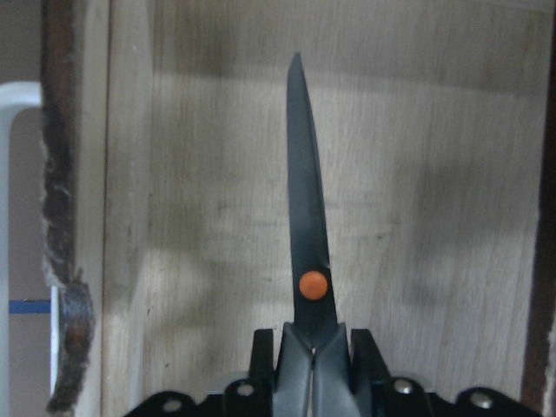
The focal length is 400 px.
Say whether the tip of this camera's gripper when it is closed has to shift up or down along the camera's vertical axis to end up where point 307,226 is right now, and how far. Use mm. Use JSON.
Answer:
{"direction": "up", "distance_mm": 52}

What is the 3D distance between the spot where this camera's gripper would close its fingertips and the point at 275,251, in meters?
0.056

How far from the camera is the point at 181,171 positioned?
18.8 cm

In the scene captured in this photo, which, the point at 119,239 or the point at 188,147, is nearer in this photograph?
the point at 119,239

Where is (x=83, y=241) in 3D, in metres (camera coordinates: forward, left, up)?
(0.128, 0.063, -0.011)

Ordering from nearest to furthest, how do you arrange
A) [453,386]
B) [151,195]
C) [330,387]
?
1. [330,387]
2. [151,195]
3. [453,386]

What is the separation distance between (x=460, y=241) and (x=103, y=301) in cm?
17.6

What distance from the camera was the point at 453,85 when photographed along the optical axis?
205 mm

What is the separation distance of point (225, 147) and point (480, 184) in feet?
0.447

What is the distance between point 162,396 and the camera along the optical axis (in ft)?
0.346

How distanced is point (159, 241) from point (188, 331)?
4.7 cm

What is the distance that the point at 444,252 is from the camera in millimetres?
216

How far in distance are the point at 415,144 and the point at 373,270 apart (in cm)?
6.9

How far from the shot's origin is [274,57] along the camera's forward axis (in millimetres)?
188

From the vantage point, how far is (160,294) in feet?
0.634

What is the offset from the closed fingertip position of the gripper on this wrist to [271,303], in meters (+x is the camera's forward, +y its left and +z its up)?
(0.043, 0.017, 0.010)

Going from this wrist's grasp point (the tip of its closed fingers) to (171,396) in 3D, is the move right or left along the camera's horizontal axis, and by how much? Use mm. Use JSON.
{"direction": "left", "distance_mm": 41}

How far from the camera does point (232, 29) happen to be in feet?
0.602

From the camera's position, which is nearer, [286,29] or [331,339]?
[331,339]

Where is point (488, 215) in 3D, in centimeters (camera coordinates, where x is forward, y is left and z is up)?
(21.8, -11.2, -0.4)

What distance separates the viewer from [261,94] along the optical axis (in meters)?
0.190

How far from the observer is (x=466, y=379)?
0.228m

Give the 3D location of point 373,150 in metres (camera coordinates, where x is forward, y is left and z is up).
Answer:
(0.202, -0.046, 0.029)

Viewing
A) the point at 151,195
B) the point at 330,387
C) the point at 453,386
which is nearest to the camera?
the point at 330,387

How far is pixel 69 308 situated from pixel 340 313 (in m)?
0.128

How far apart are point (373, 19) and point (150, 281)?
16.5 centimetres
